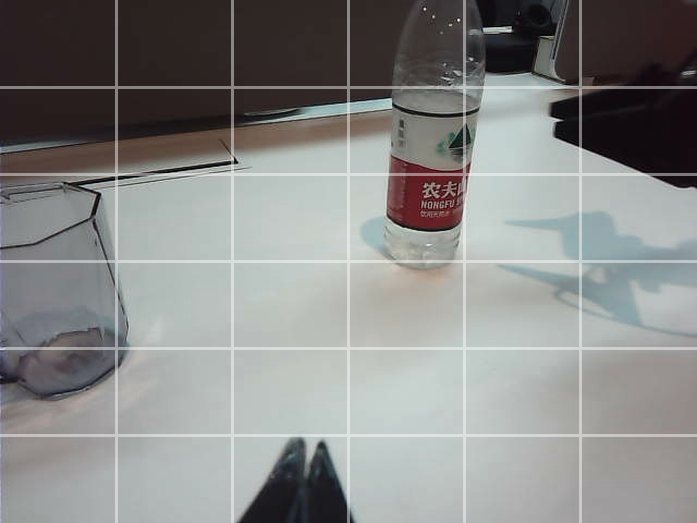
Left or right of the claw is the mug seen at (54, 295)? Looks like left.
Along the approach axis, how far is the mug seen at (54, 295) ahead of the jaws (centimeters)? Still 14.6 cm.
